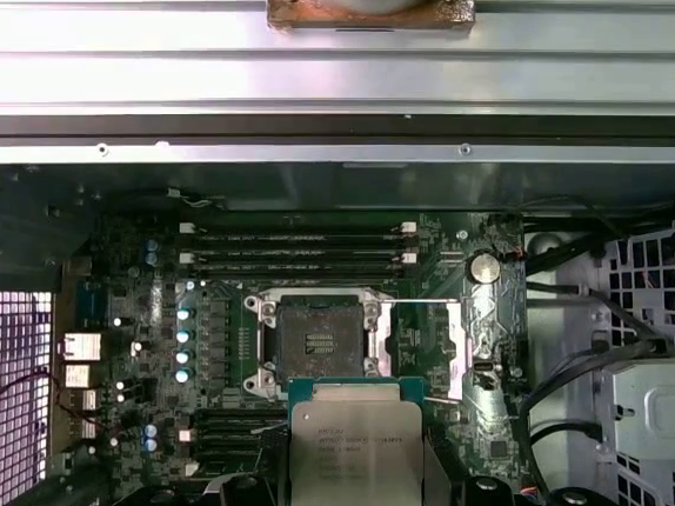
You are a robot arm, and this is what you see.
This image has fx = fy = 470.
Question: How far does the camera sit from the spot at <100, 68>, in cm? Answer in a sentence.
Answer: The distance between the lens and the spot at <100, 68> is 34.4cm.

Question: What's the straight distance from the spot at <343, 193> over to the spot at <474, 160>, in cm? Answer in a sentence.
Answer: Between the spot at <343, 193> and the spot at <474, 160>, the distance is 11.3cm.

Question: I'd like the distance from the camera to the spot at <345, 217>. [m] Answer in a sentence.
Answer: In camera coordinates, the spot at <345, 217> has a depth of 0.325m.

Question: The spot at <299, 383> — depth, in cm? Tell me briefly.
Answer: The camera is separated from the spot at <299, 383> by 15.3cm.

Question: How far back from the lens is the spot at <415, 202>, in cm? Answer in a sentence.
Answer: The estimated depth of the spot at <415, 202> from the camera is 30.7cm.

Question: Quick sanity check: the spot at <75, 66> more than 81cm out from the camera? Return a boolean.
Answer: False

